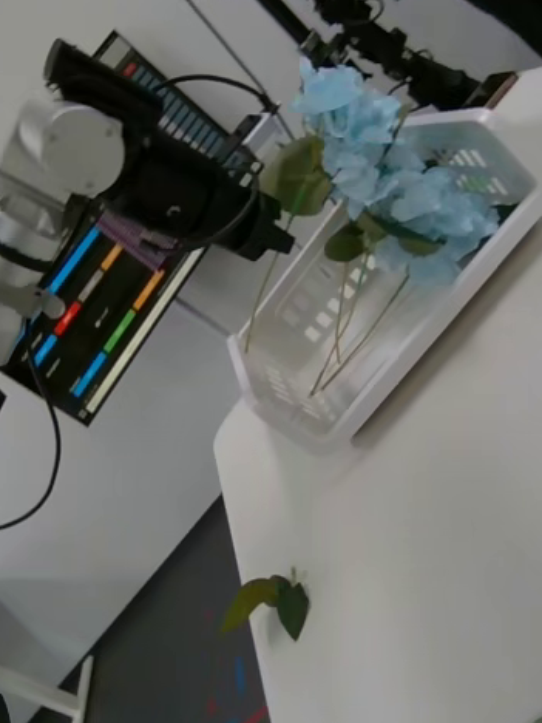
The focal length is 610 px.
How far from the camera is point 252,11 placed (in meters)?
2.137

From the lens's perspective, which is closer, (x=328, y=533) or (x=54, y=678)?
(x=328, y=533)

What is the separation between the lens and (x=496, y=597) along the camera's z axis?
0.394 m

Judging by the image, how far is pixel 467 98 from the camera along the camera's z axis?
3.341 feet

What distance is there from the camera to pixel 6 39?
2.019m

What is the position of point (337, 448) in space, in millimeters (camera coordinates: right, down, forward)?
(69, 92, 630)

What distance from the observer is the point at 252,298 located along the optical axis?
8.051 ft

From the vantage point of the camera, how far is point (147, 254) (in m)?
2.026

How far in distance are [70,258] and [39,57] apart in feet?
2.287

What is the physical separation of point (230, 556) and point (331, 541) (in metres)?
1.888

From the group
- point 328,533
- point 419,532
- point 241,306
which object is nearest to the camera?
point 419,532

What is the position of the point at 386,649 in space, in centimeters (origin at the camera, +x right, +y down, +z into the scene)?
(8.8, 21.9, 44.4)

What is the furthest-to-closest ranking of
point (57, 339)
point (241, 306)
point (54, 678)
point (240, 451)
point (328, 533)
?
1. point (54, 678)
2. point (241, 306)
3. point (57, 339)
4. point (240, 451)
5. point (328, 533)

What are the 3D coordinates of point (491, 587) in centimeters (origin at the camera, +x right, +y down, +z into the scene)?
(15.1, 15.5, 40.3)

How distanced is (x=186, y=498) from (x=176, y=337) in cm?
77.6

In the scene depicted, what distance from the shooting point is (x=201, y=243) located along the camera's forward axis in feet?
1.938

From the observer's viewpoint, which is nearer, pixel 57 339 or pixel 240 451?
pixel 240 451

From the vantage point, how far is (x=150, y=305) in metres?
2.021

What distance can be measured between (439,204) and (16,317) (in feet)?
1.294

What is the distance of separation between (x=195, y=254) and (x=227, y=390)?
2.390 feet

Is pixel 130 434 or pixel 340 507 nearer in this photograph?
pixel 340 507

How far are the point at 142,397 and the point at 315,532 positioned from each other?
2.010 m

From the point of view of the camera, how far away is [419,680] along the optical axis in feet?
1.324
